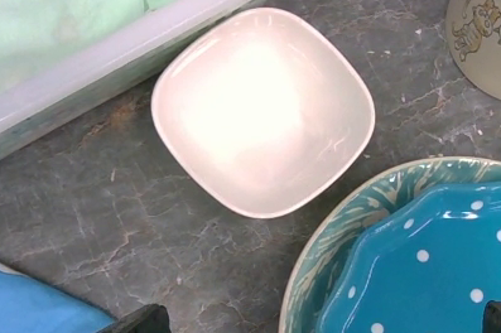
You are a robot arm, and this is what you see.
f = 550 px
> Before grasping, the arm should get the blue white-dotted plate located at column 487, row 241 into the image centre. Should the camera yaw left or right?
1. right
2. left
1
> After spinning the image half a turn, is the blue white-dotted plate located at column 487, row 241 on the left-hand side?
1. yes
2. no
1
